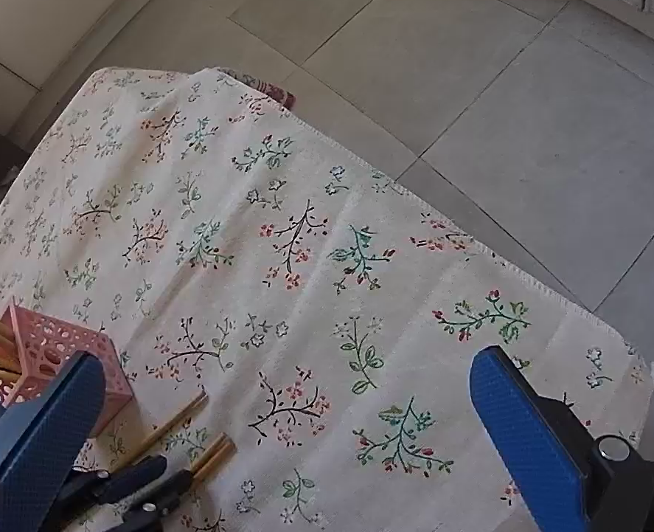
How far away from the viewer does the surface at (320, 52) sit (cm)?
72.2 cm.

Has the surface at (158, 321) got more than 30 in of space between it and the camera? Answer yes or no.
No.

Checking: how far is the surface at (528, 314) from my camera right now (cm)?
23.4 cm.

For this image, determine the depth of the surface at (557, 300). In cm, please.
23.7 cm.

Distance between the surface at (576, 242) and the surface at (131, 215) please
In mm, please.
476 mm.

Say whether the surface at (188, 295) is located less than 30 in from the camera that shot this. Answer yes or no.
Yes.

